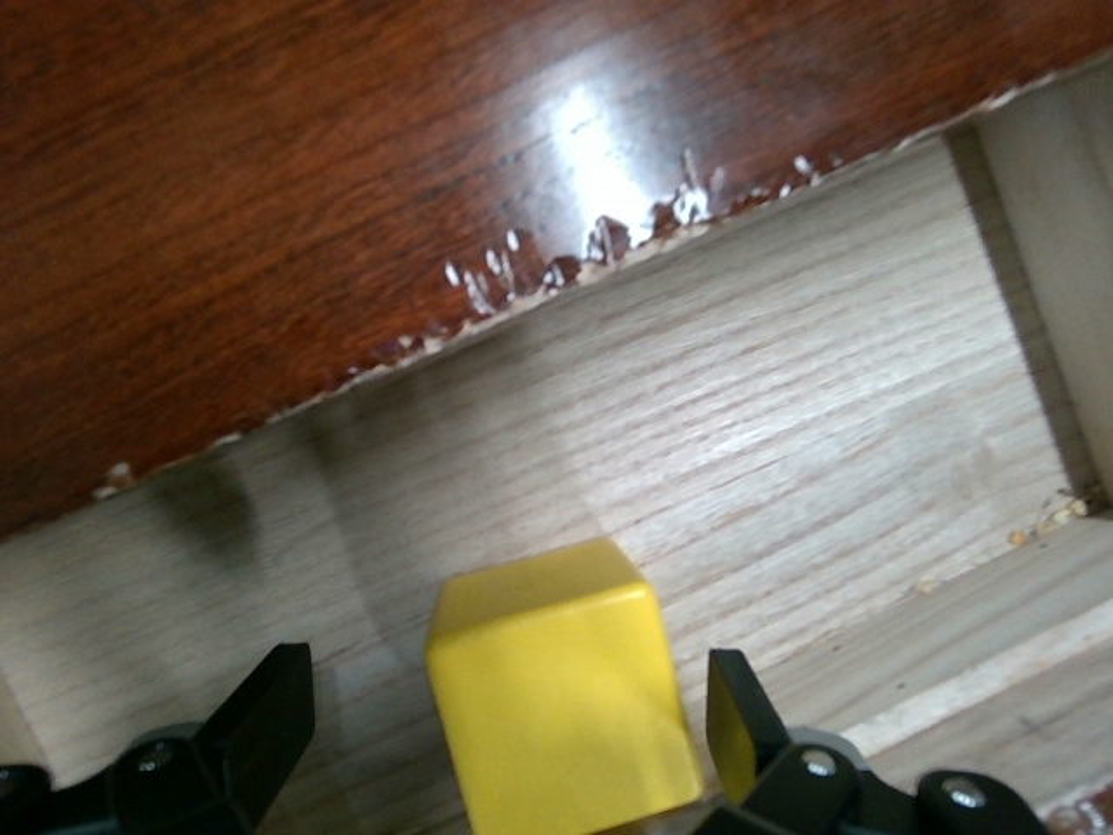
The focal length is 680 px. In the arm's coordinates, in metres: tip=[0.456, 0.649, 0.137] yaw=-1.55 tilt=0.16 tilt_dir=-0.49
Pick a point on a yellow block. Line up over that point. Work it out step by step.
Yellow block: pixel (546, 651)
Spot straight below the gripper: (516, 665)
Offset right in the image: about 0.006 m
Offset up in the image: about 0.011 m
Image right, in the arm's axes = (cos(yaw), sin(yaw)) = (cos(-1.55), sin(-1.55)) = (0.021, -1.000)
Image up, in the arm's axes = (-sin(yaw), cos(yaw)) = (1.000, 0.021)
Move = offset right * image right + offset up * image up = 0.006 * (0.021, -1.000) + 0.011 * (1.000, 0.021) = (0.011, -0.006) m
Target = tip + move = (0.456, 0.649) + (0.011, -0.006) = (0.467, 0.643) m
Distance to move = sqrt(0.011^2 + (-0.006)^2) = 0.013 m
Lined up already (within 0.02 m)? 0.013 < 0.02, so yes
